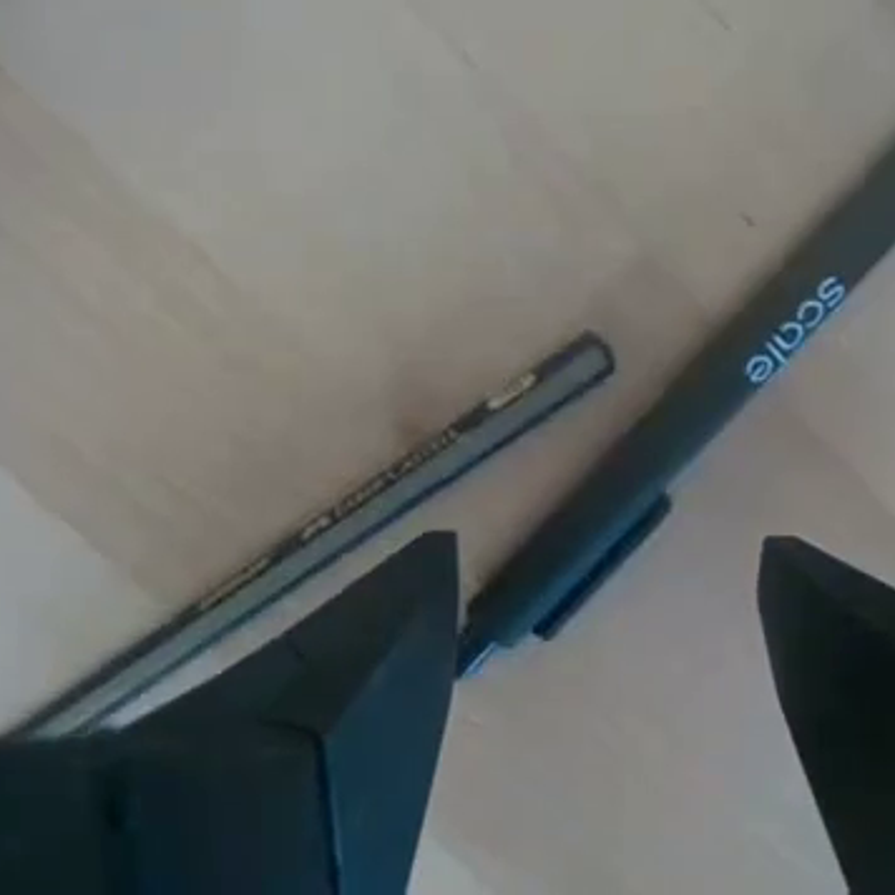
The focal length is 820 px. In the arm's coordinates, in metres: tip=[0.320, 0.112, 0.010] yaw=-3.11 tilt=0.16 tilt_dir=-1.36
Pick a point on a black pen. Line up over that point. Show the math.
Black pen: pixel (612, 509)
Spot straight below the gripper: (615, 545)
Offset right in the image ≈ -0.001 m
Offset up in the image ≈ 0.006 m
Image right, in the arm's axes = (cos(yaw), sin(yaw)) = (cos(-3.11), sin(-3.11)) = (-1.000, -0.032)
Image up, in the arm's axes = (-sin(yaw), cos(yaw)) = (0.032, -1.000)
Move = offset right × image right + offset up × image up = -0.001 × (-1.000, -0.032) + 0.006 × (0.032, -1.000) = (0.001, -0.006) m
Goal = tip + move = (0.320, 0.112) + (0.001, -0.006) = (0.321, 0.106) m
Length of the move = √(0.001² + (-0.006)²) = 0.006 m
Lined up to begin with (within 0.02 m)? 0.006 < 0.02, so yes
